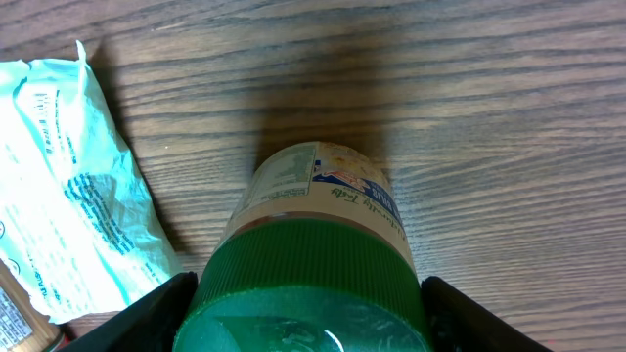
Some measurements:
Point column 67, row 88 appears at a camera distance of 11.5 centimeters.
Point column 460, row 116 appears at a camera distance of 12.9 centimeters.
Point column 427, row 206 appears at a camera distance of 14.8 centimeters.
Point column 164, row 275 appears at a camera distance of 15.0 centimeters.
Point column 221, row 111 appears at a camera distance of 13.5 centimeters.
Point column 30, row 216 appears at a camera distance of 13.2 centimeters.
